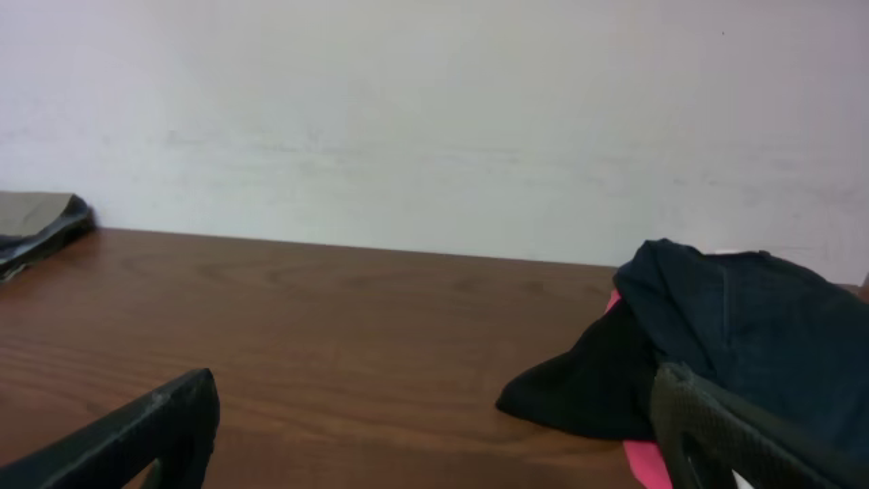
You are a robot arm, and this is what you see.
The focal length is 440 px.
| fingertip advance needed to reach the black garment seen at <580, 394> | 20.5cm |
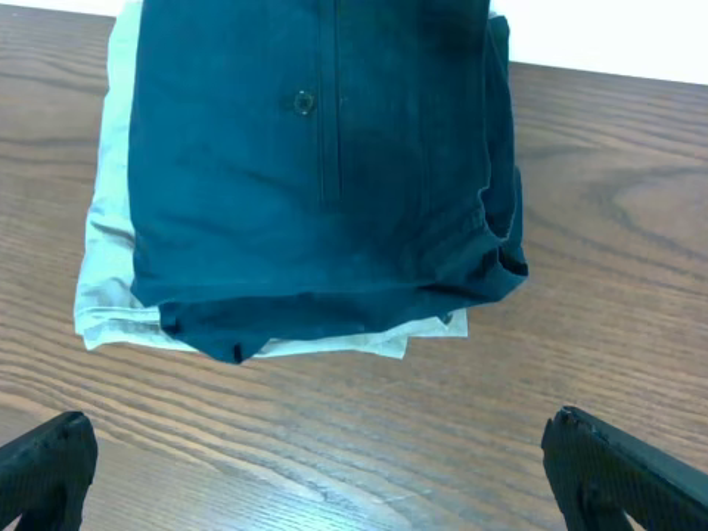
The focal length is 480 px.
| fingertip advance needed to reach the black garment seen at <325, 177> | 21.6cm |
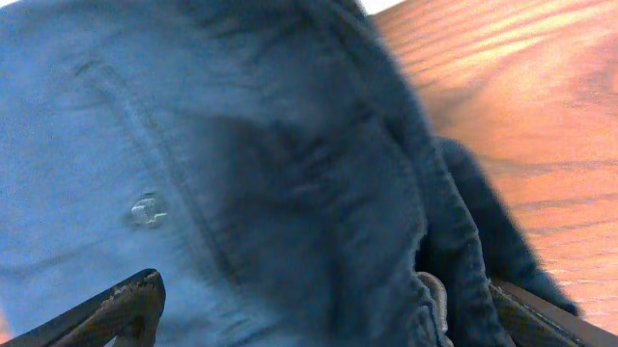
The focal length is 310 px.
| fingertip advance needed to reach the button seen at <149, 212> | 4.9cm |
